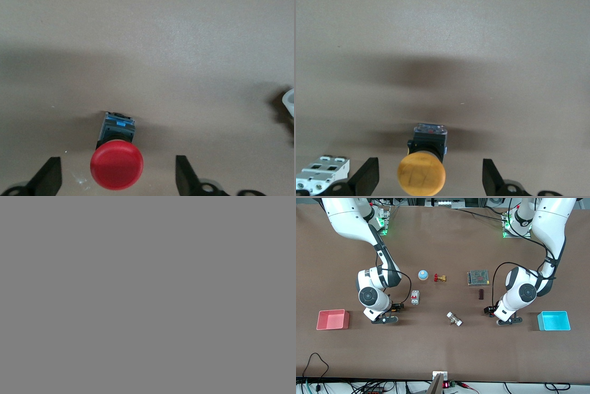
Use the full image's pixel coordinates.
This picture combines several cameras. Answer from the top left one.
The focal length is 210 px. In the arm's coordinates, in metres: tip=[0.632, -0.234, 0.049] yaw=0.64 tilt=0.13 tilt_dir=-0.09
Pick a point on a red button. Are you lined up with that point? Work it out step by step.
Red button: pixel (117, 163)
Going straight down, the gripper lands at: (119, 161)
Gap right in the image ≈ -0.002 m
Gap up in the image ≈ 0.010 m
Image right, in the arm's axes = (cos(yaw), sin(yaw)) = (cos(0.64), sin(0.64)) = (0.802, 0.597)
Image up, in the arm's axes = (-sin(yaw), cos(yaw)) = (-0.597, 0.802)
Move = gap right · image right + gap up · image up = -0.002 · (0.802, 0.597) + 0.010 · (-0.597, 0.802) = (-0.008, 0.007) m
New position = tip + move = (0.632, -0.234) + (-0.008, 0.007) = (0.624, -0.227) m
Length of the move = √((-0.008)² + 0.007²) = 0.011 m
Lined up (within 0.02 m)? 0.011 < 0.02, so yes
